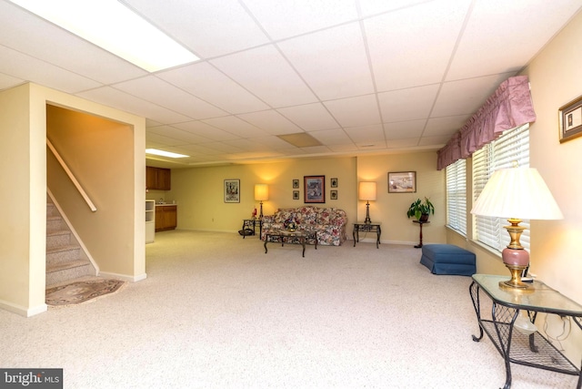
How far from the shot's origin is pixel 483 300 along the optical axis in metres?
2.78

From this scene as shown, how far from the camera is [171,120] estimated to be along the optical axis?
3.56 meters

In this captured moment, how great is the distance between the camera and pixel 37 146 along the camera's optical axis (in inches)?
97.4

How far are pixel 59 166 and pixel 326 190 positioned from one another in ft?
17.8

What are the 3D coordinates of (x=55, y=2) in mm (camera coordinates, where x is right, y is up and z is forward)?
(-1350, 1102, 1472)

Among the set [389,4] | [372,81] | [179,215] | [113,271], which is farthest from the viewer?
[179,215]

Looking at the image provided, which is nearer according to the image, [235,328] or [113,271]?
[235,328]

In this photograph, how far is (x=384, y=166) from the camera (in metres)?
6.24

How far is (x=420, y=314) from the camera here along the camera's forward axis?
7.95 ft

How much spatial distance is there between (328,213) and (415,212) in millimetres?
1974

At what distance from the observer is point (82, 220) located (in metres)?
3.82

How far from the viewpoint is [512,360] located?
1.50m

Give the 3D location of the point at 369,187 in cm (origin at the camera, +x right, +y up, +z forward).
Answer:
(186, 17, 605)

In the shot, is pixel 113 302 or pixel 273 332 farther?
pixel 113 302

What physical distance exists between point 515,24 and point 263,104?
2.18 metres

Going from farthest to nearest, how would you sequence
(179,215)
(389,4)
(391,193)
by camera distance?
(179,215)
(391,193)
(389,4)

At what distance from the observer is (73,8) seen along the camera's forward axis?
1.51 metres

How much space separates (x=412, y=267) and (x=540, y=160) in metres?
2.57

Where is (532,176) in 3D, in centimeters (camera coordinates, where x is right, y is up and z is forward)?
(146, 11, 155)

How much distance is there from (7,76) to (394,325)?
4.07 m

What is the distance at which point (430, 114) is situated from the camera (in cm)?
331

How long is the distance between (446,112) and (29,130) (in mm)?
4530

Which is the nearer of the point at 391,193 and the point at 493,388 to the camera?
the point at 493,388
